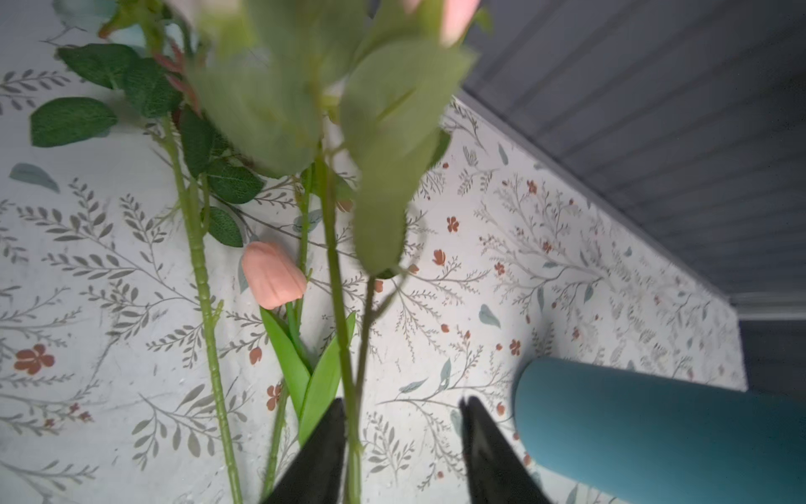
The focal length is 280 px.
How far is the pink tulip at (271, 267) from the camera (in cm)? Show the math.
Real size ≈ 4.2 cm
Edges: (260, 242), (286, 302)
Size in pixels = √((286 − 260)² + (302 − 242)²) = 65 px
Depth = focal length × real size / size in pixels = 280 × 4.2 / 65 = 18.1 cm
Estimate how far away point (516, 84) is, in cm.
35.5
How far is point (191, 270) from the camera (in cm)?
19.2
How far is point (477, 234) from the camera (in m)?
0.31
